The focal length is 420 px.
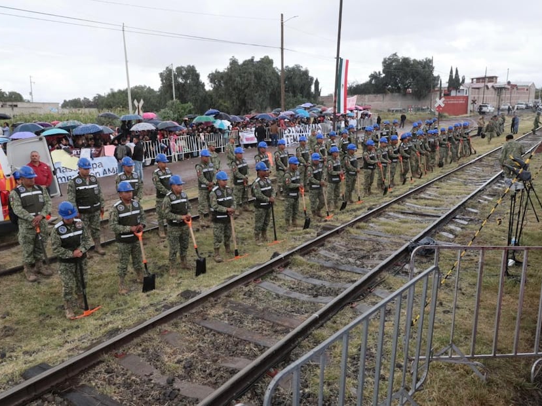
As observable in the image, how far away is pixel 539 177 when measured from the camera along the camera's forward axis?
52.1 ft

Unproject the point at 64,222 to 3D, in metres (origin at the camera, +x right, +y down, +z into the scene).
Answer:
(-3.19, 0.31, 6.44)

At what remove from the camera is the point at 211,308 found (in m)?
6.01

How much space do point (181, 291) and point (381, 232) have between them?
4.82 meters

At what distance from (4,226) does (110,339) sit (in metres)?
5.55

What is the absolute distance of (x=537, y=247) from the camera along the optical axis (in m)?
4.29

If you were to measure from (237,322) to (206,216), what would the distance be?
6286 millimetres

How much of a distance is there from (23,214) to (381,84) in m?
73.8

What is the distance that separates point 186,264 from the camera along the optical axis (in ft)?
27.6

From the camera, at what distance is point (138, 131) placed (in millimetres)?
19828

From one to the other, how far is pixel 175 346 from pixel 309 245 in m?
3.84

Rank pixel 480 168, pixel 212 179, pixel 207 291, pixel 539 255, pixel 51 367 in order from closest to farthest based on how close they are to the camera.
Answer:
pixel 51 367 < pixel 207 291 < pixel 539 255 < pixel 212 179 < pixel 480 168

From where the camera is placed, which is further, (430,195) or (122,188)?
(430,195)

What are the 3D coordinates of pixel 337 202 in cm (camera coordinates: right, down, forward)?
(197, -3, 1248)

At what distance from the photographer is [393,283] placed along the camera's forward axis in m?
6.73

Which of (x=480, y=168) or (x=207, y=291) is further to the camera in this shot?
(x=480, y=168)

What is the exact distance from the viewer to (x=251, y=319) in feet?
18.7

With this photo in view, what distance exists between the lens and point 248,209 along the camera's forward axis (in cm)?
1238

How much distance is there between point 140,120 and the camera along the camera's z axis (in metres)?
21.9

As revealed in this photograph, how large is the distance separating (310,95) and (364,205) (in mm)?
47406

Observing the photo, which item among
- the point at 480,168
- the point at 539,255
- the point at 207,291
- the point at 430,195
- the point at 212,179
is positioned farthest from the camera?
the point at 480,168

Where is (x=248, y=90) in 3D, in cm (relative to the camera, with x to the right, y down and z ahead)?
(-251, -1231, 4588)
